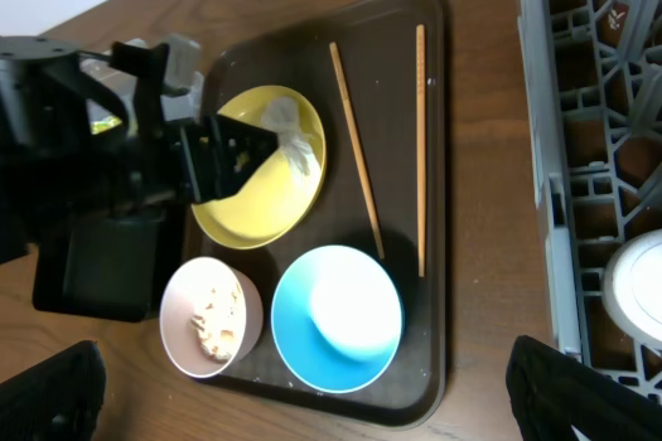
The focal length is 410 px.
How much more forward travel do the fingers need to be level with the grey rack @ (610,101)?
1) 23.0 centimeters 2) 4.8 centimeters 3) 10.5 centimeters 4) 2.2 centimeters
1) 23.0 centimeters

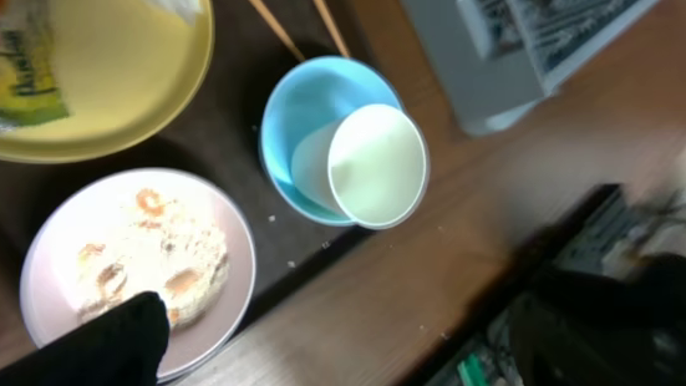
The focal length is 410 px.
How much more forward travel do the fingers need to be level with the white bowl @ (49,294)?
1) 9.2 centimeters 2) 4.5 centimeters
1) 9.2 centimeters

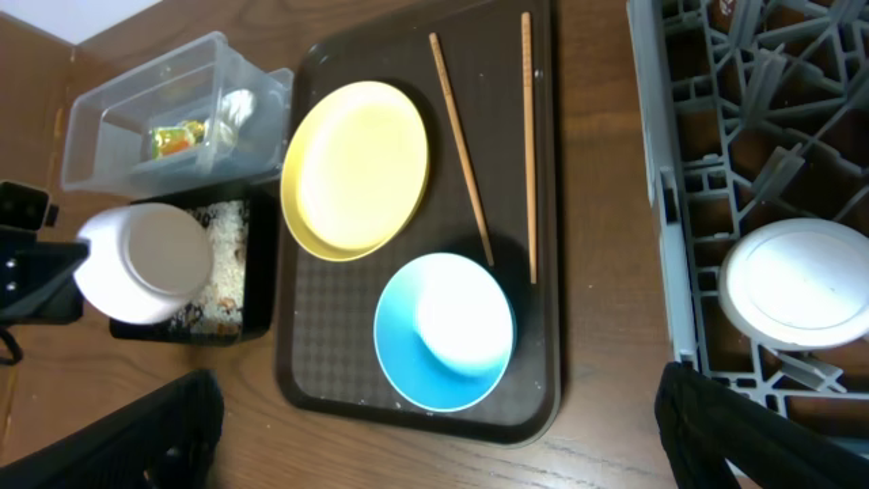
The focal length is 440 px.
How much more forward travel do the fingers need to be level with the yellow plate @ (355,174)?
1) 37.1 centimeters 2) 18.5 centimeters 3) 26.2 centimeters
1) 37.1 centimeters

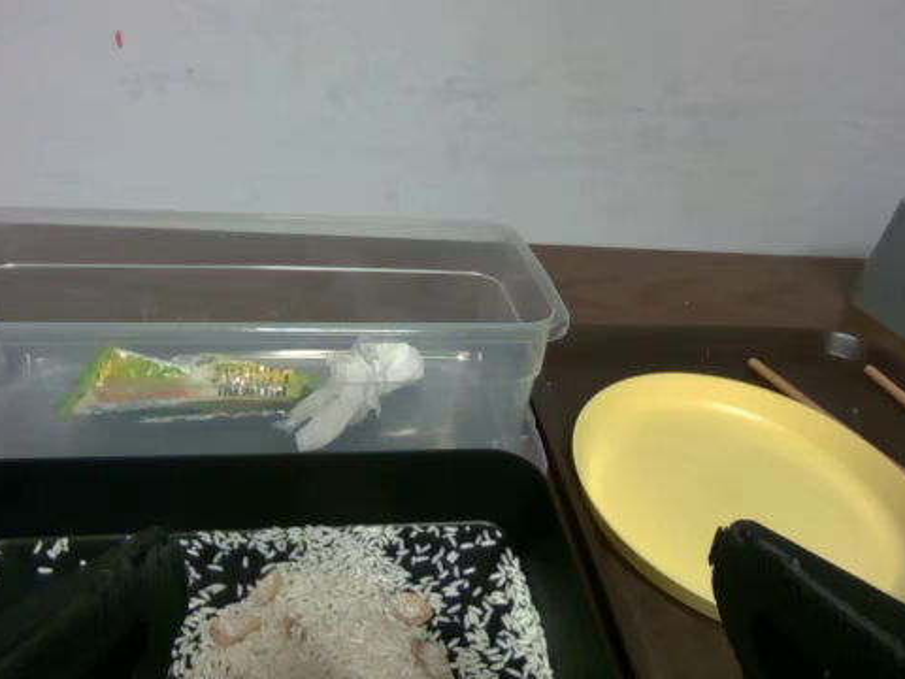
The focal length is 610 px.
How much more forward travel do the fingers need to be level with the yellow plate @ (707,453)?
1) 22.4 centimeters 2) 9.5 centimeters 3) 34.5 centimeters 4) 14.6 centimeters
1) 22.4 centimeters

